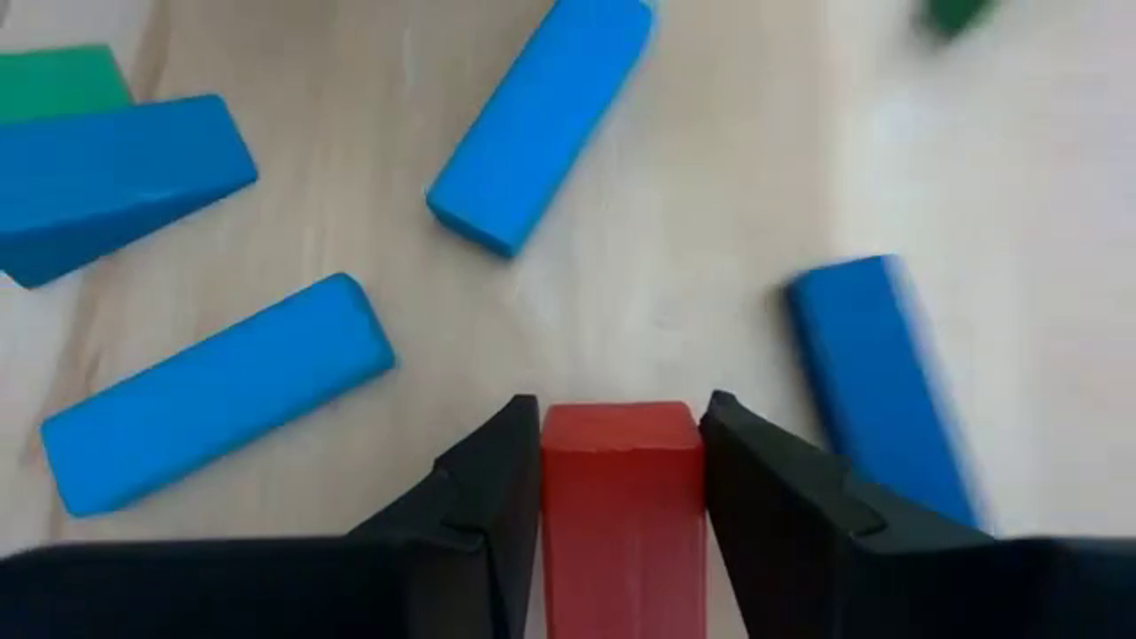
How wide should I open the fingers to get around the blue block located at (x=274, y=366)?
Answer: I'd put it at 25 mm.
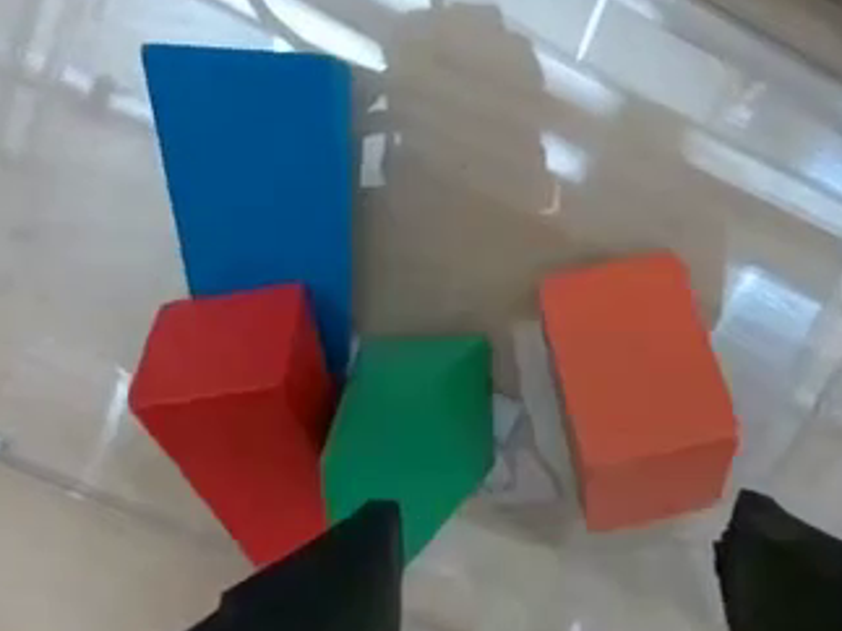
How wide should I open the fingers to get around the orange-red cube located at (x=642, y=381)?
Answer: I'd put it at 28 mm.
